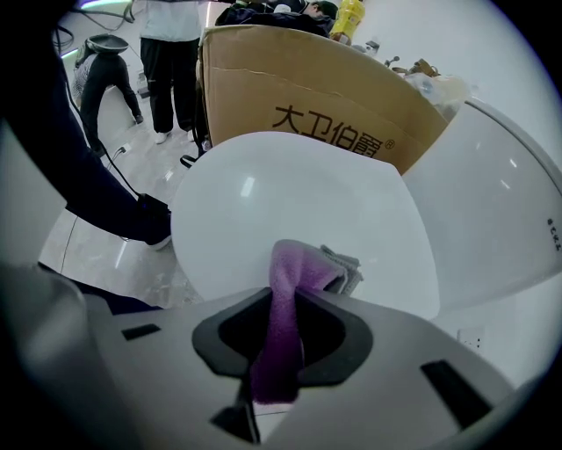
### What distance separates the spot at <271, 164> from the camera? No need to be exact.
9 inches

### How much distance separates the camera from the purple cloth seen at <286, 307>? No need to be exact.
4 inches

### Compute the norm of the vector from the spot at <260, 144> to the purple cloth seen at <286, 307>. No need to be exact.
10 inches

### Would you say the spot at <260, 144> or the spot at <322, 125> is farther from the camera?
the spot at <322, 125>

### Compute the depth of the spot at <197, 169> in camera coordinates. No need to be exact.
7 inches

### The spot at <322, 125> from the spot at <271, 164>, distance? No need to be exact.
10 inches

